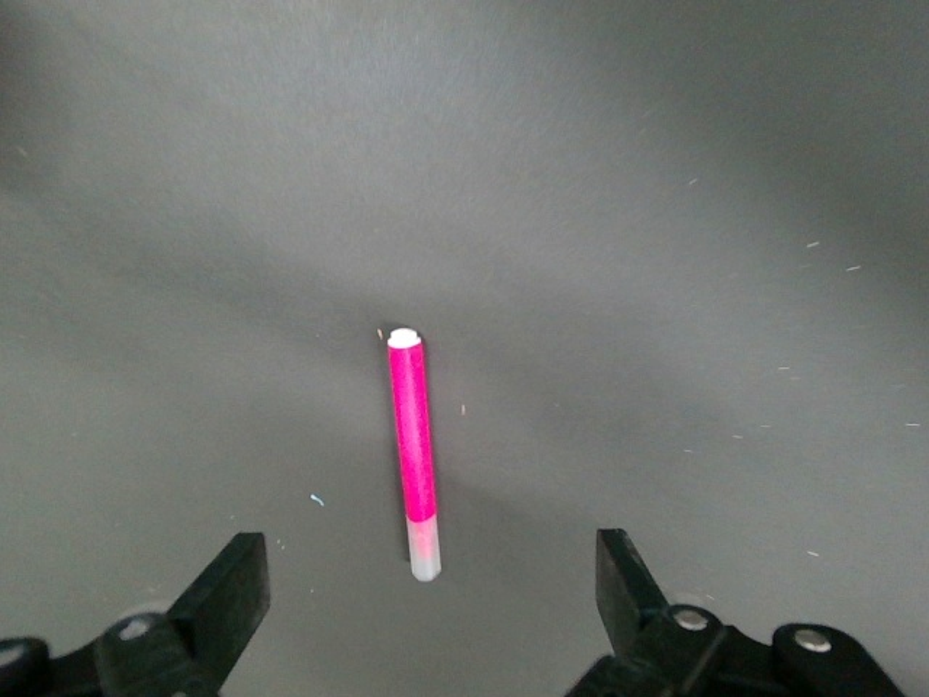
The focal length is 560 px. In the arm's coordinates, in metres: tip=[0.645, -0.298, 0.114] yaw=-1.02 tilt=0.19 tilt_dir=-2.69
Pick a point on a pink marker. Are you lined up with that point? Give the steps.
Pink marker: at (404, 344)
Where the gripper would land: (453, 411)
Gap right in the image ≈ -0.021 m
Gap up in the image ≈ 0.039 m
Image right, in the arm's axes = (cos(yaw), sin(yaw)) = (cos(-1.02), sin(-1.02)) = (0.523, -0.852)
Image up, in the arm's axes = (-sin(yaw), cos(yaw)) = (0.852, 0.523)
Move = gap right * image right + gap up * image up = -0.021 * (0.523, -0.852) + 0.039 * (0.852, 0.523) = (0.022, 0.038) m
Goal = tip + move = (0.645, -0.298) + (0.022, 0.038) = (0.667, -0.260) m
Distance to move = sqrt(0.022^2 + 0.038^2) = 0.044 m
Lined up (within 0.02 m)? 0.044 >= 0.02, so no
